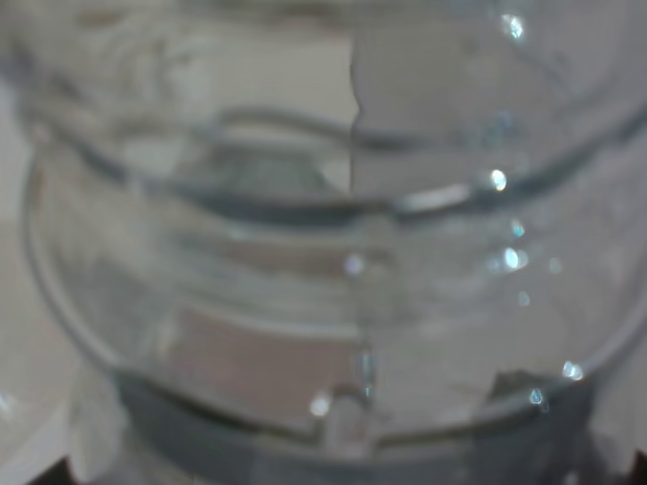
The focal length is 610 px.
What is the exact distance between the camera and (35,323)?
213mm

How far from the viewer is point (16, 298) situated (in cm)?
21.0

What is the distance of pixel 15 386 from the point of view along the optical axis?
21.3cm

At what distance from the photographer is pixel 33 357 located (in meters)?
0.215
